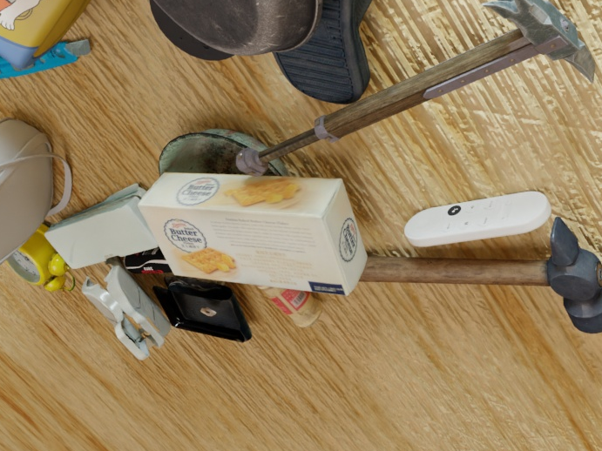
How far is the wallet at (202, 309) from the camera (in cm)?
100.9
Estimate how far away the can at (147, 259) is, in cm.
100.3
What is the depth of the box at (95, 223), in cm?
99.4
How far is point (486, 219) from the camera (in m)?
0.71
